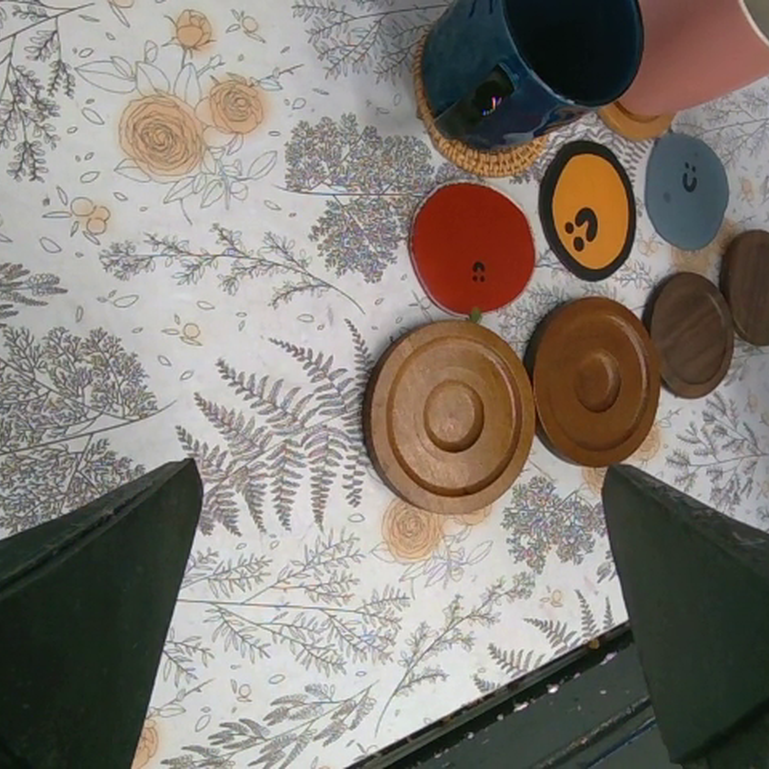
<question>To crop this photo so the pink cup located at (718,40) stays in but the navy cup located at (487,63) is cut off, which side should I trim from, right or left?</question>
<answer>left</answer>
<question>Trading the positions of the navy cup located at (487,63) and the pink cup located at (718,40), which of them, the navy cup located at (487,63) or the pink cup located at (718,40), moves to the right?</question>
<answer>the navy cup</answer>
